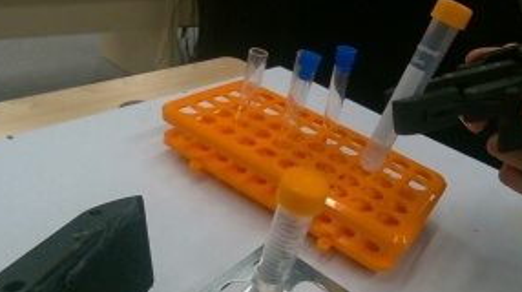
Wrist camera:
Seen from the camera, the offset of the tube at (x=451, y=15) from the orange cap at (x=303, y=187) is 85 millimetres right, 101 millimetres up and 64 millimetres forward.
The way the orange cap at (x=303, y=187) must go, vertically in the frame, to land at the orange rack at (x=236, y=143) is up.
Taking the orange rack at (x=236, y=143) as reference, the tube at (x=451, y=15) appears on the right side in the photo.
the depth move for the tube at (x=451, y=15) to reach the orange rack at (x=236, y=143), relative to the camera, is farther
